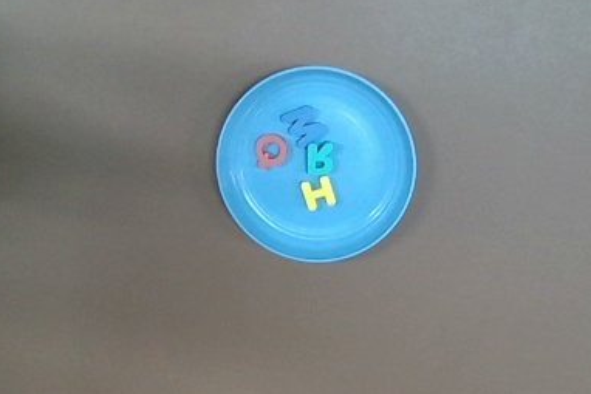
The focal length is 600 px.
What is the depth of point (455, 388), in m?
0.674
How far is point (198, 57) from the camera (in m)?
0.595
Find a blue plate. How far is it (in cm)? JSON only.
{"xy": [314, 149], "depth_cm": 60.2}
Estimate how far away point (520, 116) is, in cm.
58.3
